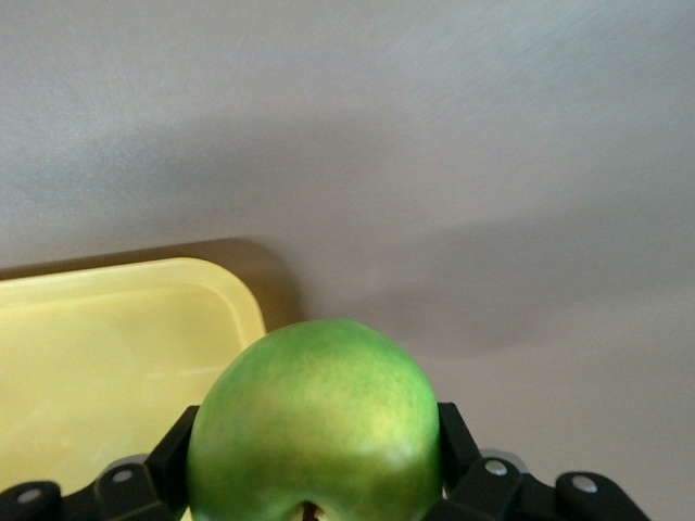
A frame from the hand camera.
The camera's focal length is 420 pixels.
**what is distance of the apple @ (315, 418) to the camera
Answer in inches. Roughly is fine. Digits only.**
4

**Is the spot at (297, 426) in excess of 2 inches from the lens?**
yes

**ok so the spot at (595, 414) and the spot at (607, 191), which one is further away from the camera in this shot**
spot at (595, 414)

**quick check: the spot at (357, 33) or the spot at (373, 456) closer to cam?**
spot at (373, 456)

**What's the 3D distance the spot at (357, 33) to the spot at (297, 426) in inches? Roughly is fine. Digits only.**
7

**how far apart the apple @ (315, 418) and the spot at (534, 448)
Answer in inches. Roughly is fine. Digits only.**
9

